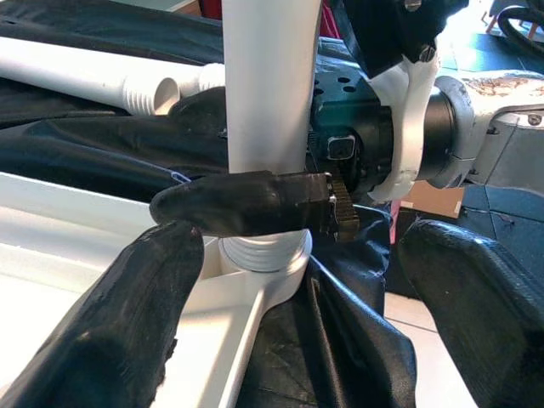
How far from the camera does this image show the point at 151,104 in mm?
351

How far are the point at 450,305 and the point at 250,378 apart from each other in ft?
0.431

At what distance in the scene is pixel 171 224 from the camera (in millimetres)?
92

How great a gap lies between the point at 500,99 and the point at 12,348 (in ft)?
0.866

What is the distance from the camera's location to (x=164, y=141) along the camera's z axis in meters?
0.318

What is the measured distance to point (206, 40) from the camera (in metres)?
0.516

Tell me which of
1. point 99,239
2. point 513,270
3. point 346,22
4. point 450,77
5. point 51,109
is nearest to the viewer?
point 513,270

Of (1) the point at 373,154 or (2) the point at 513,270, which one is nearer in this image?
(2) the point at 513,270

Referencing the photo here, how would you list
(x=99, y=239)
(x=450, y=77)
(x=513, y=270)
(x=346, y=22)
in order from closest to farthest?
(x=513, y=270), (x=346, y=22), (x=450, y=77), (x=99, y=239)

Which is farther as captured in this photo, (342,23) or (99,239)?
(99,239)

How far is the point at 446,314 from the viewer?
8.2 cm

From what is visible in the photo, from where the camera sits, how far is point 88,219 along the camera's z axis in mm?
227

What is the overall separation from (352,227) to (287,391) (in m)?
0.100

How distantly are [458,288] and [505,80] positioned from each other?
0.127 meters

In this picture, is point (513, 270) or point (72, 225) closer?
point (513, 270)

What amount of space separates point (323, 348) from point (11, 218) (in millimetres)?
226

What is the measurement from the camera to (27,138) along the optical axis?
11.42 inches

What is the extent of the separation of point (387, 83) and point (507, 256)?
9.6cm

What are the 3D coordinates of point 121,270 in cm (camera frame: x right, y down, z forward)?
(-3.1, 1.3, 6.8)

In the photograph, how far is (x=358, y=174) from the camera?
15.0 cm

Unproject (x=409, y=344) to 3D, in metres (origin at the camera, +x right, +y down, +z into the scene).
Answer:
(0.070, 0.074, 0.179)

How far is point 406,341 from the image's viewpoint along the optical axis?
0.592 feet

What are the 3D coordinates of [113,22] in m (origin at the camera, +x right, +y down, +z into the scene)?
(-0.269, -0.300, 0.556)
